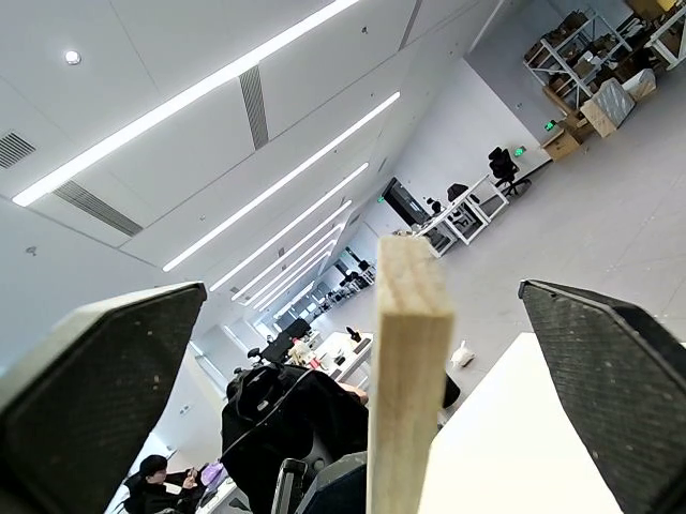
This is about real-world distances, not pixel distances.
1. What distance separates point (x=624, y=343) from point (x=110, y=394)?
Roughly 10.3cm
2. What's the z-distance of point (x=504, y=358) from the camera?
Roughly 74.8cm
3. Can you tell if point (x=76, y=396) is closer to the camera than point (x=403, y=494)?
Yep
